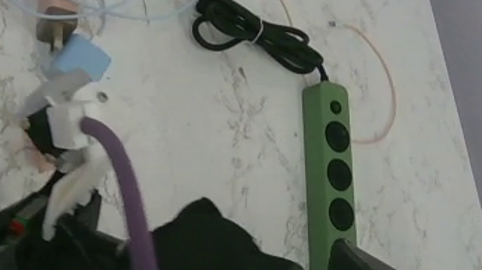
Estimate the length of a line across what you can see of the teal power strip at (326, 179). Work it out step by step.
Real size ≈ 5.1 cm
Edge pixels: (307, 181), (353, 178)
Size in pixels = √((353 − 307)² + (181 − 178)²) = 46 px
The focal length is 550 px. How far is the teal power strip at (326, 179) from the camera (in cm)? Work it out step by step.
Depth = focal length × real size ÷ size in pixels = 550 × 5.1 ÷ 46 = 61.0 cm
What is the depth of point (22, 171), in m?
0.46
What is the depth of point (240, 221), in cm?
56.4
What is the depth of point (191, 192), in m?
0.54
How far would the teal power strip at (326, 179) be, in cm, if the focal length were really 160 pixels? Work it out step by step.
Depth = focal length × real size ÷ size in pixels = 160 × 5.1 ÷ 46 = 17.7 cm
